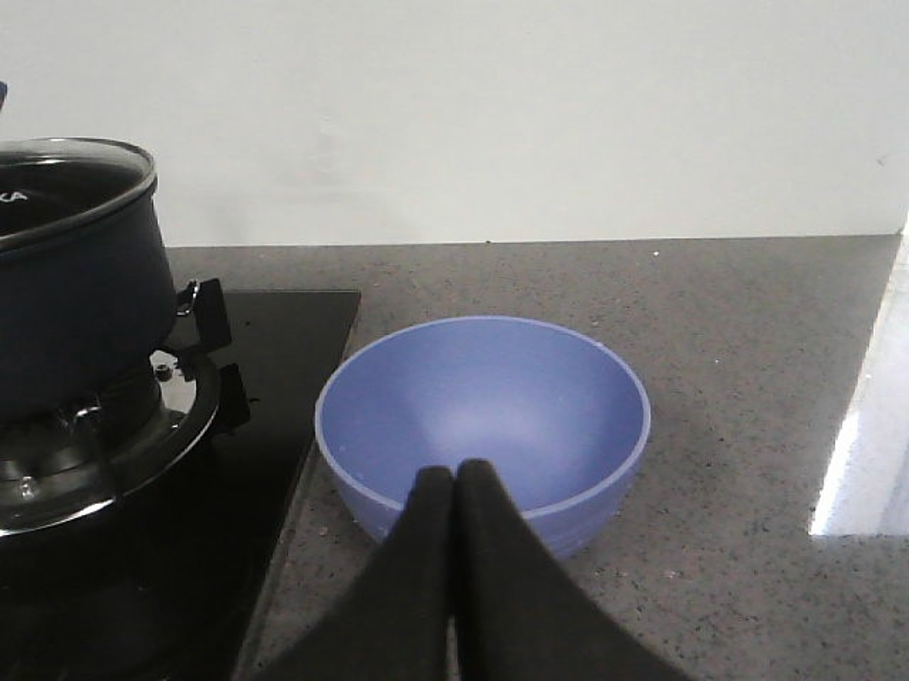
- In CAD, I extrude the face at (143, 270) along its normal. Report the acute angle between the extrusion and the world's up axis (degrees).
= 89
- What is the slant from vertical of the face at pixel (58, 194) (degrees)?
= 83
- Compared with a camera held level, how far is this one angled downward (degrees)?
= 32
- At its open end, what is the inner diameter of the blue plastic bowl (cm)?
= 14
